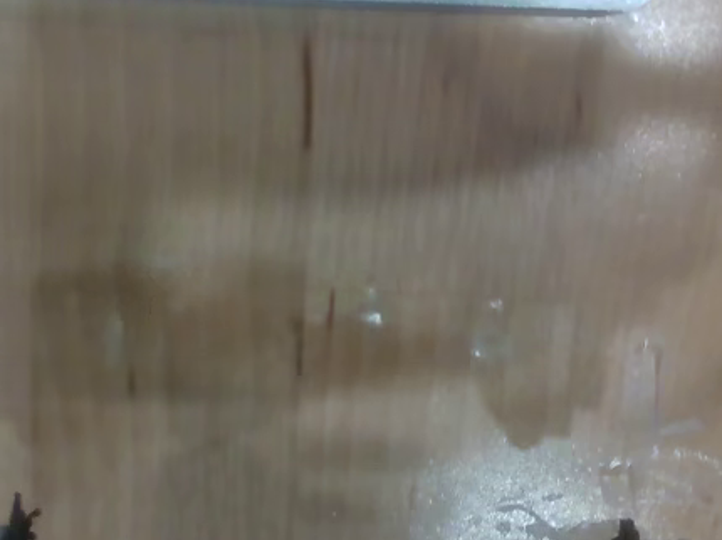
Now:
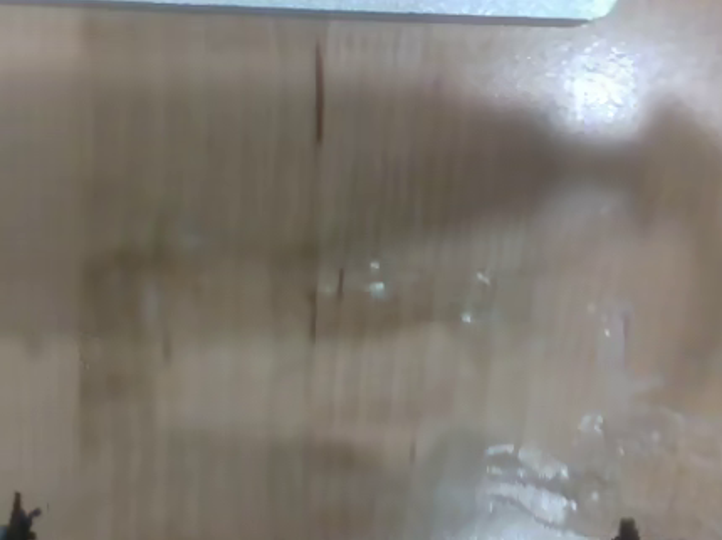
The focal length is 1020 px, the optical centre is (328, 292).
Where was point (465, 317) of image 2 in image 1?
[475, 352]
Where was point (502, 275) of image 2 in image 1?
[517, 304]
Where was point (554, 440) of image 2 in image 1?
[574, 489]
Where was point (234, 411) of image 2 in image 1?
[209, 456]
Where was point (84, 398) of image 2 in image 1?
[37, 441]
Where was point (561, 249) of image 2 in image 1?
[585, 274]
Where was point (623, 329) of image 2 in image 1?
[654, 365]
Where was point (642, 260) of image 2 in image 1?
[677, 288]
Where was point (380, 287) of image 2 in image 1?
[376, 317]
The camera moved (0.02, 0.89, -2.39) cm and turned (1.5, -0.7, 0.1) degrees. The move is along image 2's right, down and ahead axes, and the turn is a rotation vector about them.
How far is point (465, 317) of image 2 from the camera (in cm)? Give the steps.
Same point in image 1: (475, 352)
Lens distortion: small
With the camera's turn undone = (475, 352) rotated by (-1.5, 0.7, -0.1) degrees = (488, 379)
Parallax in y = 379 − 317 = 62 px
Pixels from centre = 379 − 292 = 87 px
Depth = (focal length × move down − pixels from centre × move ahead) / parallax = (1020 × 0.89 − 87 × (-2.39)) / 62 = (907.8 − (-207.93)) / 62 = 1115.73 / 62 = 18.0 cm
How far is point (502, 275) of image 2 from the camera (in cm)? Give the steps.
Same point in image 1: (517, 304)
Lens distortion: small
With the camera's turn undone = (517, 304) rotated by (-1.5, 0.7, -0.1) degrees = (530, 330)
Parallax in y = 330 − 275 = 55 px
Pixels from centre = 330 − 292 = 38 px
Depth = (focal length × move down − pixels from centre × move ahead) / parallax = (1020 × 0.89 − 38 × (-2.39)) / 55 = (907.8 − (-90.82)) / 55 = 998.62 / 55 = 18.2 cm
